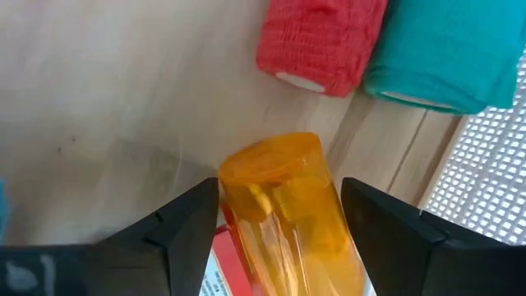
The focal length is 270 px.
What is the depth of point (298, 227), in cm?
9.5
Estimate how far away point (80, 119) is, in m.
0.094
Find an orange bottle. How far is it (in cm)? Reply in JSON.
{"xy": [282, 201], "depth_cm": 9.3}
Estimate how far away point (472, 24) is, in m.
0.085
